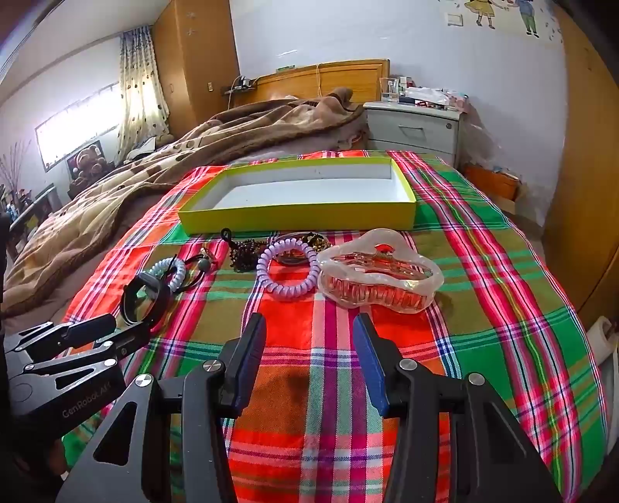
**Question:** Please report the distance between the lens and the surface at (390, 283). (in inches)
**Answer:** 5.7 in

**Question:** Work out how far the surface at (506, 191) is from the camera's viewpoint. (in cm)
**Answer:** 79.6 cm

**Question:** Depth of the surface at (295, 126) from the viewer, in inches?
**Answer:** 29.2 in

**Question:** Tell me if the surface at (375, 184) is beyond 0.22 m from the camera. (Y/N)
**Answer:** Y

